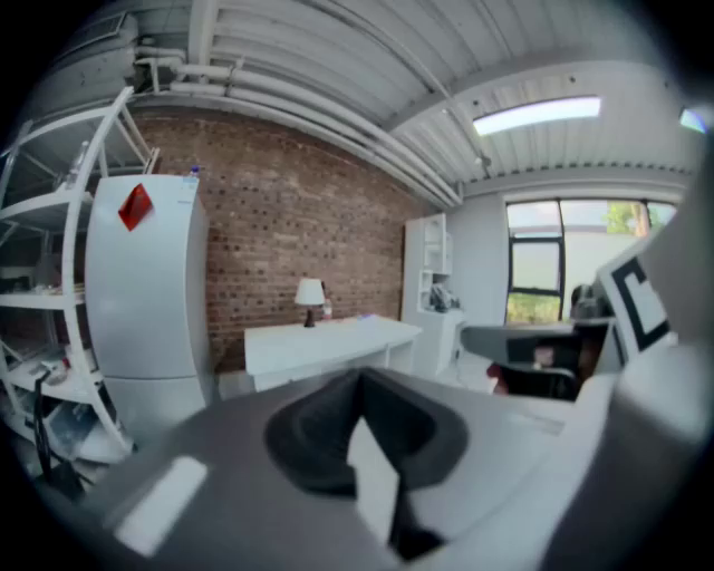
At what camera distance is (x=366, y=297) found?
1816 millimetres

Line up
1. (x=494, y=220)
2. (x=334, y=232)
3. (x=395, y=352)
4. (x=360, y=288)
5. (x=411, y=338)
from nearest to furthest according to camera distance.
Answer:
(x=411, y=338) → (x=395, y=352) → (x=334, y=232) → (x=360, y=288) → (x=494, y=220)

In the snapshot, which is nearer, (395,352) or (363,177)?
(395,352)

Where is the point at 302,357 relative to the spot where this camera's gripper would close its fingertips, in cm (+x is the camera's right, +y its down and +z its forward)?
(-26.6, 28.7, 63.0)

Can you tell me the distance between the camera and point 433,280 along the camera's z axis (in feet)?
8.98

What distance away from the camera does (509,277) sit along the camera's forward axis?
2250mm

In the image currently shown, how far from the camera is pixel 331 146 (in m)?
1.42

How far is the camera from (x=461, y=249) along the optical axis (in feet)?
8.35

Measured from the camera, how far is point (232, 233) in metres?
1.02

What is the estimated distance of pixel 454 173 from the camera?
2.19 metres

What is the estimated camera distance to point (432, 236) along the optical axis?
1.87 metres

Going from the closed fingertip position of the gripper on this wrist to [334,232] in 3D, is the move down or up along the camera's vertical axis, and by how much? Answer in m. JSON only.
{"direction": "up", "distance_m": 0.551}

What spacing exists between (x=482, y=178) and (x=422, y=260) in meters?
2.01

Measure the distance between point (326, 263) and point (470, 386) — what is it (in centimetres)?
195.3

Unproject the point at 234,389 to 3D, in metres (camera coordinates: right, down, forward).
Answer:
(-0.970, 0.826, 1.033)

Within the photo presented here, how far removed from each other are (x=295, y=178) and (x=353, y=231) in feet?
2.39

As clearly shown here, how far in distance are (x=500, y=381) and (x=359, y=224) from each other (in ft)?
5.72

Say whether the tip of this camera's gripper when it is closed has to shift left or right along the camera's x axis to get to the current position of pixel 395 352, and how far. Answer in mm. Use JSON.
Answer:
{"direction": "right", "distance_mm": 314}

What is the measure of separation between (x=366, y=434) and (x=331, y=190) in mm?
2061

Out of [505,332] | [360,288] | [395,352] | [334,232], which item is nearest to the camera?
[505,332]

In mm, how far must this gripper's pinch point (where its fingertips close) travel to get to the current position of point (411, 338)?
1204

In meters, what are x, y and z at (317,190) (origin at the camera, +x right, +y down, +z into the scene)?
(-0.363, -0.867, 1.387)

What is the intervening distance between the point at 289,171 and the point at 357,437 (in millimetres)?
2157

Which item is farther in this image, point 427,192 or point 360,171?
point 427,192

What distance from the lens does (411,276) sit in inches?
79.25

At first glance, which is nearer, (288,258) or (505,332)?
(505,332)

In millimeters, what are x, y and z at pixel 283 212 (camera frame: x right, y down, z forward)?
(-594, -592, 1235)
